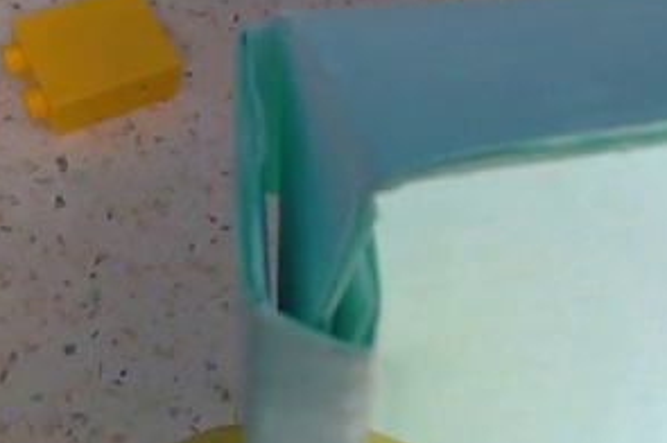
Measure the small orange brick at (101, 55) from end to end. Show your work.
True span: about 4.2 cm
Edges: (21, 83), (166, 33)
Span in the image = sqrt((166 - 21)^2 + (83 - 33)^2) = 153 px
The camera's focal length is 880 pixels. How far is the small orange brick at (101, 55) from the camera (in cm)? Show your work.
Distance = focal length * true span / span in the image = 880 * 4.2 / 153 = 24.2 cm
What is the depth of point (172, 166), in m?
0.25
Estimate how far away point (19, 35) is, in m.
0.24
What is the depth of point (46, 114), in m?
0.24
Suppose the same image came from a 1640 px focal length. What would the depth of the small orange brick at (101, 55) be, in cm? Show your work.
Distance = focal length * true span / span in the image = 1640 * 4.2 / 153 = 45.0 cm
